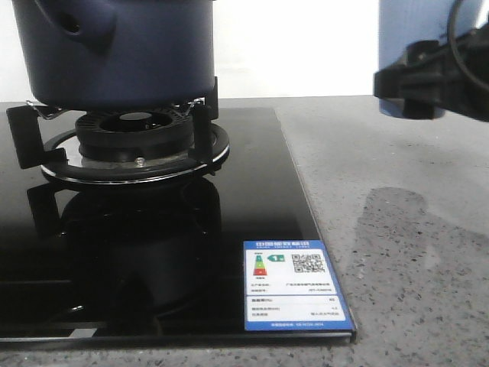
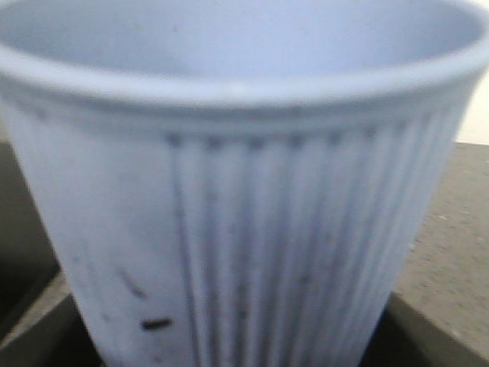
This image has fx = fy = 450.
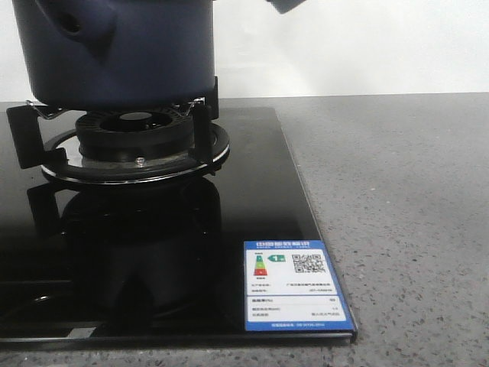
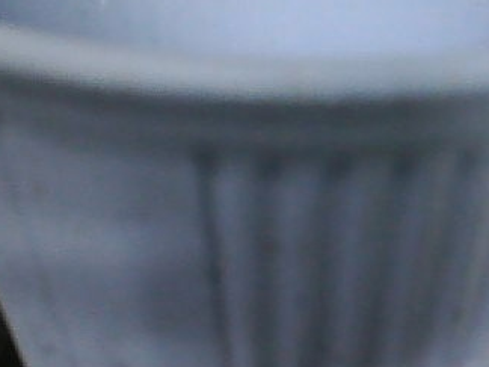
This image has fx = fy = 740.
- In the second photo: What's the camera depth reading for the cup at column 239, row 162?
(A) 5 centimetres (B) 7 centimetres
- A
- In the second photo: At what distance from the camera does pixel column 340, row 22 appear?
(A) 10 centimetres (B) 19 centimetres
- A
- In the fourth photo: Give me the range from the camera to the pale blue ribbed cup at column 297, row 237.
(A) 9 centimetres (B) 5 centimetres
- B
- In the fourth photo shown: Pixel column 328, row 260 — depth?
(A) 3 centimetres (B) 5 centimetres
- B
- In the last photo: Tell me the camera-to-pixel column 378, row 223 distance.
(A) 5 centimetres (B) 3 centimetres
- A
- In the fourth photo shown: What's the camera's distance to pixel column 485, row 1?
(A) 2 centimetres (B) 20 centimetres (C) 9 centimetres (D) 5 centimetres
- C
